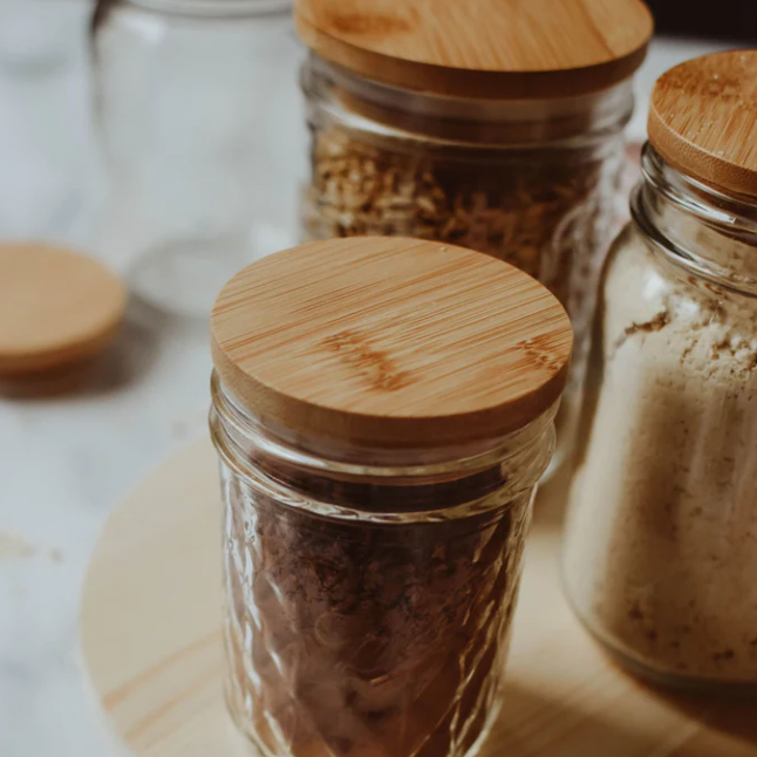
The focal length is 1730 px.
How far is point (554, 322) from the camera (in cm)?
36.4
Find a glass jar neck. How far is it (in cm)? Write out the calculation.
Location: (380, 463)
Edge pixels: (216, 444), (541, 472)
Apparent span = √((541 - 216)² + (472 - 444)²) = 326 px
Physical span ≈ 6.6 cm
Distance = focal length × physical span / apparent span = 1730 × 6.6 / 326 = 35.0 cm
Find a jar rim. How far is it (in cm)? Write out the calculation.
Location: (377, 455)
Edge pixels: (213, 431), (537, 443)
Apparent span = √((537 - 213)² + (443 - 431)²) = 324 px
Physical span ≈ 6.5 cm
Distance = focal length × physical span / apparent span = 1730 × 6.5 / 324 = 34.7 cm
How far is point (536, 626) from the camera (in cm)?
45.2
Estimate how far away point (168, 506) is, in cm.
48.6
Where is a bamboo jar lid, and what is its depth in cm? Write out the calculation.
Location: (391, 342)
Edge pixels: (212, 332), (567, 353)
Apparent span = √((567 - 212)² + (353 - 332)²) = 356 px
Physical span ≈ 7.3 cm
Distance = focal length × physical span / apparent span = 1730 × 7.3 / 356 = 35.5 cm
